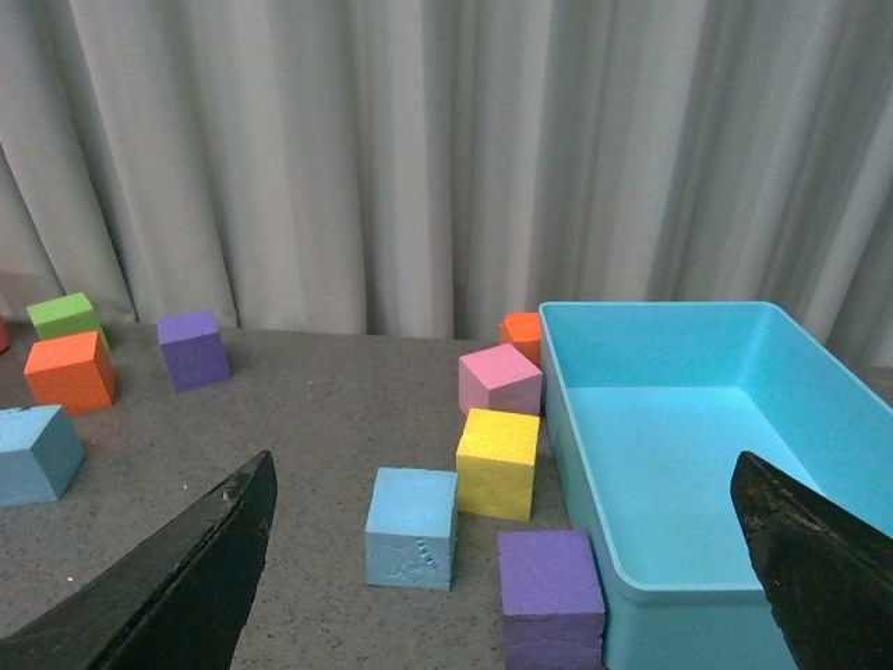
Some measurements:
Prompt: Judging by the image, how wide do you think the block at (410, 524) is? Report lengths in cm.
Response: Best guess: 6.0 centimeters.

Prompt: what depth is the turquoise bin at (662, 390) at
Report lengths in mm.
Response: 603 millimeters or so.

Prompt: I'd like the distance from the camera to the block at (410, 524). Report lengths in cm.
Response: I'd say 37.8 centimeters.

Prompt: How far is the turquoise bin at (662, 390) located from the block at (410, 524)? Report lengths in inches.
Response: Best guess: 13.8 inches.

